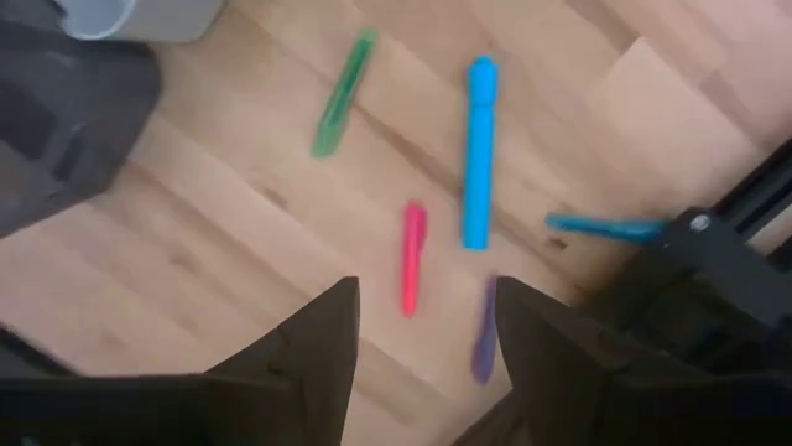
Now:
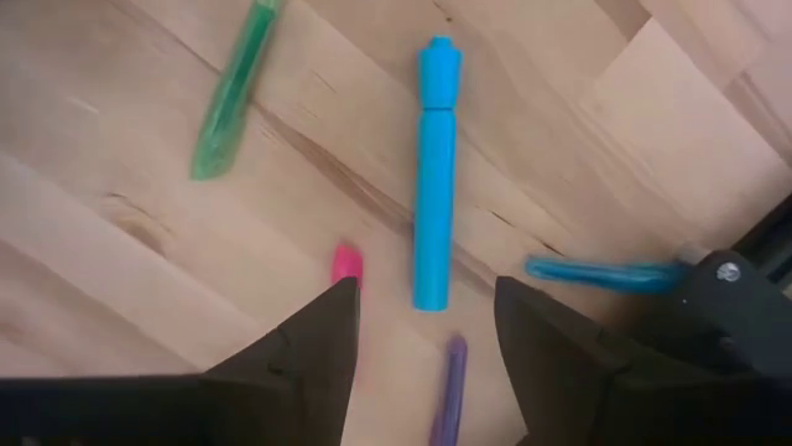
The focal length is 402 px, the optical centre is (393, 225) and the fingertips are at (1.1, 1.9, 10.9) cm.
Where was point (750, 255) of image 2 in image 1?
[723, 213]
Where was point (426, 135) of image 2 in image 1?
[473, 124]
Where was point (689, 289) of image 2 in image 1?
[669, 236]
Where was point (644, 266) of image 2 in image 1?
[636, 221]
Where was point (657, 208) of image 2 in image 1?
[647, 177]
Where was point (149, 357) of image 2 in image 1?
[270, 285]
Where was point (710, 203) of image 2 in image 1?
[690, 174]
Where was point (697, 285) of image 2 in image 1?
[675, 233]
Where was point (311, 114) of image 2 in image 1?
[393, 111]
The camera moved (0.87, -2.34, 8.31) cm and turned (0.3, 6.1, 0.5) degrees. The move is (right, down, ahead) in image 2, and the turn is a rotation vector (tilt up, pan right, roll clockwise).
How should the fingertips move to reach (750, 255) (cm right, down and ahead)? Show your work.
In image 1: (723, 213)
Lens distortion: small
With the camera's turn undone = (723, 213) rotated by (-0.3, -6.1, -0.5) degrees = (657, 213)
Shift in x = 657 - 750 = -93 px
Pixels from centre = 657 - 393 = 264 px
Depth = (focal length * move right - pixels from centre * move ahead) / shift = (402 * 0.87 - 264 * 8.31) / (-93) = (349.74 - 2193.84) / (-93) = -1844.1 / (-93) = 19.8 cm
Right of the camera ≈ 17.8 cm
Down from the camera ≈ 1.5 cm
From the fingertips = (right, down, depth) - fingertips = (17.8, 1.5, 19.8) - (1.1, 1.9, 10.9) = (16.7, -0.4, 8.9) cm
Between the fingers? no
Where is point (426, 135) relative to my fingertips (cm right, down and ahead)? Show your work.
In image 1: (473, 124)
Lens distortion: small
With the camera's turn undone = (473, 124) rotated by (-0.3, -6.1, -0.5) degrees = (428, 127)
Shift in y = 127 - 135 = -8 px, too small to triangulate
Depth by eye ≈ 17.6 cm
Right of the camera = (x - centre x) * depth / focal length = (426 - 393) * 17.6 / 402 = 1.4 cm
Down from the camera = (y - centre y) * depth / focal length = (135 - 225) * 17.6 / 402 = -3.9 cm
From the fingertips = (right, down, depth) - fingertips = (1.4, -3.9, 17.6) - (1.1, 1.9, 10.9) = (0.3, -5.8, 6.7) cm
Between the fingers? no
